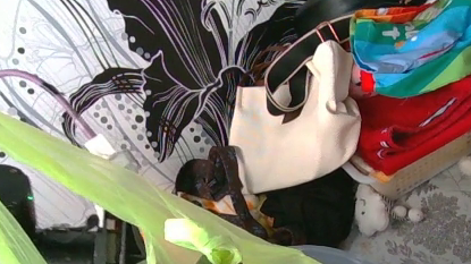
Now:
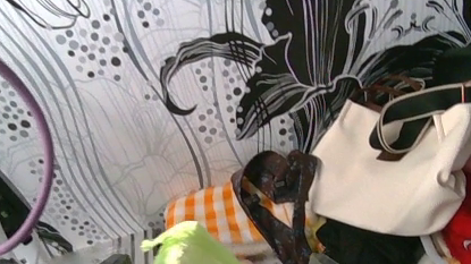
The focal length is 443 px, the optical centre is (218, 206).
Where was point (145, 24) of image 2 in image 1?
[31, 91]
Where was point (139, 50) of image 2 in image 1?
[35, 116]
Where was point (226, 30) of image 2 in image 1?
[103, 68]
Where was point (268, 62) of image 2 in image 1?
[153, 83]
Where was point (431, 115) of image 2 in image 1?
[304, 63]
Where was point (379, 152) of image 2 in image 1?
[282, 116]
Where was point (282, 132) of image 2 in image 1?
[196, 139]
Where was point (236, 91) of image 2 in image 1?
[138, 118]
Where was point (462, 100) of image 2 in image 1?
[321, 40]
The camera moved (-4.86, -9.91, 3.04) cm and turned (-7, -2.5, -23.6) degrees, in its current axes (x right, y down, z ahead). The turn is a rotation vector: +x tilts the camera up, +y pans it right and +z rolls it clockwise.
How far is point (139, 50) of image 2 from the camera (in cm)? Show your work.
Match in image 1: (35, 116)
Lens distortion: small
Without the rotation = (35, 116) rotated by (7, 2.5, 23.6) degrees = (113, -4)
Disparity in y = -4 - 50 = -54 px
Pixels from centre = -4 - 206 = -210 px
Depth = (focal length * move down - pixels from centre * move ahead) / disparity = (443 * (-9.91) - (-210) * 3.04) / (-54) = (-4390.13 - (-638.4)) / (-54) = -3751.73 / (-54) = 69.5 cm
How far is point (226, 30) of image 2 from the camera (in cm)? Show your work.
Match in image 1: (103, 68)
Lens distortion: small
Without the rotation = (103, 68) rotated by (7, 2.5, 23.6) degrees = (196, -24)
Disparity in y = -24 - 30 = -54 px
Pixels from centre = -24 - 206 = -230 px
Depth = (focal length * move down - pixels from centre * move ahead) / disparity = (443 * (-9.91) - (-230) * 3.04) / (-54) = (-4390.13 - (-699.2)) / (-54) = -3690.93 / (-54) = 68.4 cm
